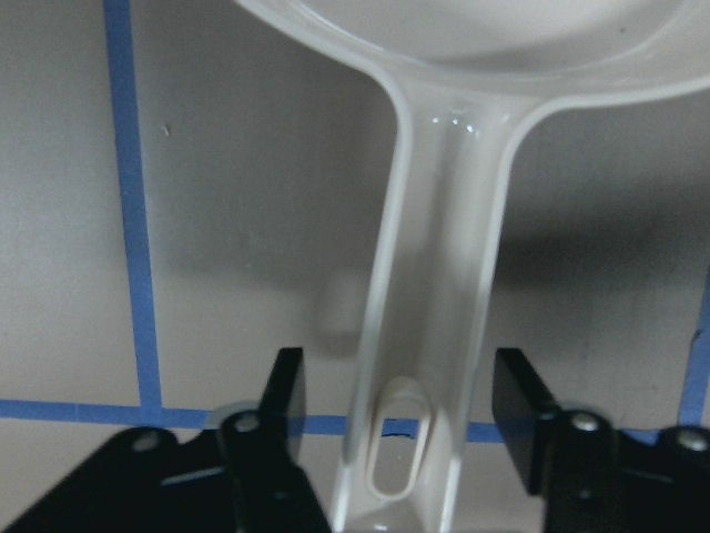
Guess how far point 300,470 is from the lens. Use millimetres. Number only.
91
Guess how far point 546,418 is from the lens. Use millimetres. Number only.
113
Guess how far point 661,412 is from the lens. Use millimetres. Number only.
225
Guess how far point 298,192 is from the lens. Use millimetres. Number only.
204
